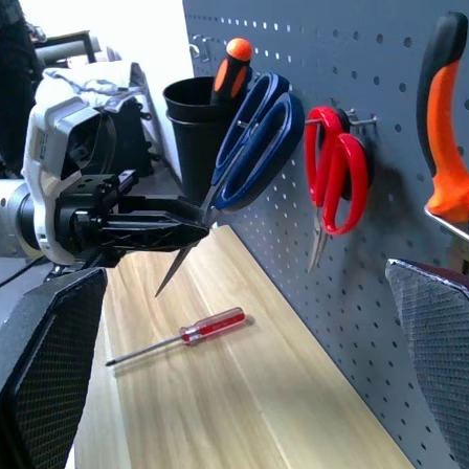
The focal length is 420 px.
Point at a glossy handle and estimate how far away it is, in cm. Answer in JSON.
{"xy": [349, 157], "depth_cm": 25.8}
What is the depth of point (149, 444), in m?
0.406
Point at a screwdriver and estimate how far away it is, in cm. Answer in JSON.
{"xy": [232, 72], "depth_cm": 37.1}
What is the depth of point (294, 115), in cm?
25.8
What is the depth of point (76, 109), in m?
0.268
